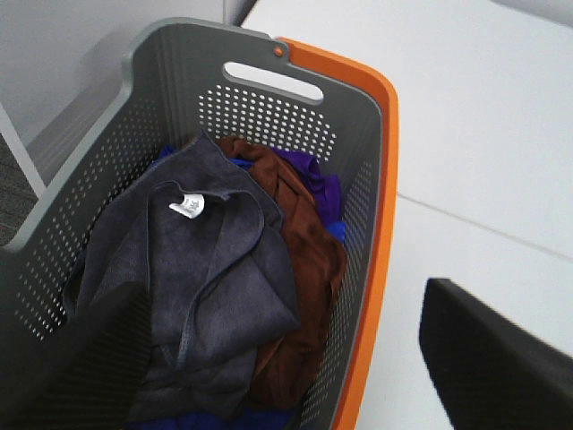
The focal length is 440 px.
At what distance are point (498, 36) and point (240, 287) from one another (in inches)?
30.35

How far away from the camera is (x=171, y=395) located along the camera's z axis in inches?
14.44

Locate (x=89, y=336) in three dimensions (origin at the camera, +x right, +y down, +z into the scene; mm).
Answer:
(-38, 28, 87)

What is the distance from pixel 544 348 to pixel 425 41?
2.780 feet

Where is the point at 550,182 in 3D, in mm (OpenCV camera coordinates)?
(400, -20, 672)

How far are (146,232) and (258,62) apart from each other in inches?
8.51

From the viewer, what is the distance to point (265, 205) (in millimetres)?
471

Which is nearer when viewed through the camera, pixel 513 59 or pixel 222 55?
pixel 222 55

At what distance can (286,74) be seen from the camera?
1.593ft

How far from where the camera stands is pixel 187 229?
454mm

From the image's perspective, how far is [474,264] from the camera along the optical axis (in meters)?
0.569

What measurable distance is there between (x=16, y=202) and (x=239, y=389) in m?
1.171

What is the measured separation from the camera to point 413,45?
82.6cm

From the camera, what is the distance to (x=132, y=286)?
0.111 metres

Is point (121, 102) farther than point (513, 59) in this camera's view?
No

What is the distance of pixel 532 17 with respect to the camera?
942 millimetres

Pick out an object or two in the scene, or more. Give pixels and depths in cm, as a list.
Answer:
- towel [200, 277]: 41.7 cm
- purple-blue cloth [324, 192]: 55.7 cm
- brown cloth [299, 260]: 44.7 cm
- small white label [186, 207]: 43.0 cm

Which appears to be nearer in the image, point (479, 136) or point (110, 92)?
point (110, 92)
